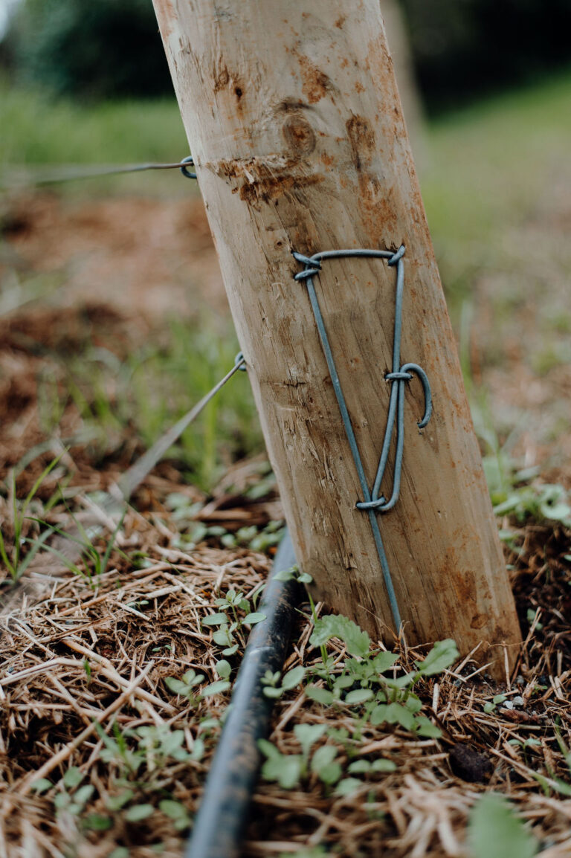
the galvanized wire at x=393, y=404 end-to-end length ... 0.219 meters
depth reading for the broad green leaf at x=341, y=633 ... 0.437 meters
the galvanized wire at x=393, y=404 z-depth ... 0.427 meters
